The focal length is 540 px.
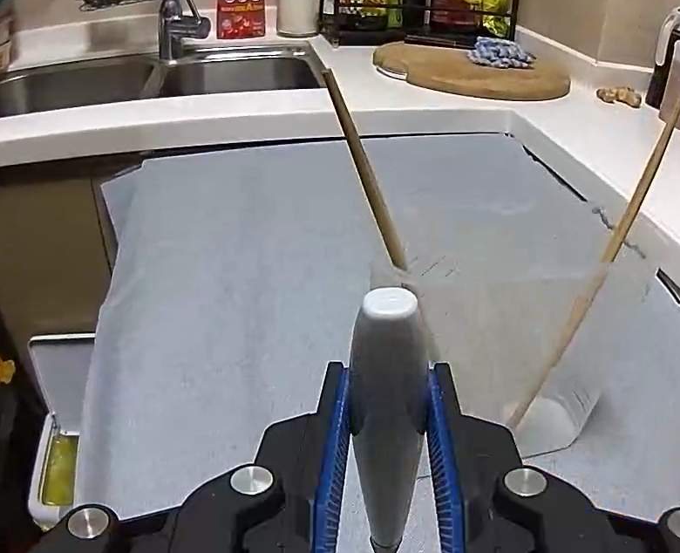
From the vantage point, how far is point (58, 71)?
95.0 cm

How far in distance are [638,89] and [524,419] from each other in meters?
0.793

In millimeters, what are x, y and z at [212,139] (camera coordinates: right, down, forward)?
(-164, -171, 653)

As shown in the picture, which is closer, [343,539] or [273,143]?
[343,539]

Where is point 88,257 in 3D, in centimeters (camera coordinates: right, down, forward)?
(-36.6, -2.3, 71.8)

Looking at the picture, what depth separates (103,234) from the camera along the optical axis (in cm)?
70.0

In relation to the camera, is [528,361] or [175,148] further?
[175,148]

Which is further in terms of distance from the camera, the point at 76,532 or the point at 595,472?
the point at 595,472

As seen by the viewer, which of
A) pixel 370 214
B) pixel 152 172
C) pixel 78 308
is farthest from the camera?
pixel 78 308

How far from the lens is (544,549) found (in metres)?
0.063

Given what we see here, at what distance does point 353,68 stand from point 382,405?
0.826m

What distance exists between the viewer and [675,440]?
0.307m

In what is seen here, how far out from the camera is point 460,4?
3.236ft

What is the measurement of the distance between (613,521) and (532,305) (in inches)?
6.91

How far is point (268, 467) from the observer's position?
88 mm

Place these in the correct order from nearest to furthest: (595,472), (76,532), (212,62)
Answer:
(76,532), (595,472), (212,62)

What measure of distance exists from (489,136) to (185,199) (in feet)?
1.369

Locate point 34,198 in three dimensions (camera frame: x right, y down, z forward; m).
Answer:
(-0.424, -0.100, 0.649)

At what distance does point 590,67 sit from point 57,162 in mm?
858

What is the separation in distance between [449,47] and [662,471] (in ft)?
2.853

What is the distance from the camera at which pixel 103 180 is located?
2.153 ft

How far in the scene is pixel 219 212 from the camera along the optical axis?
0.542 meters

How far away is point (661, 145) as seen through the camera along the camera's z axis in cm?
23.8
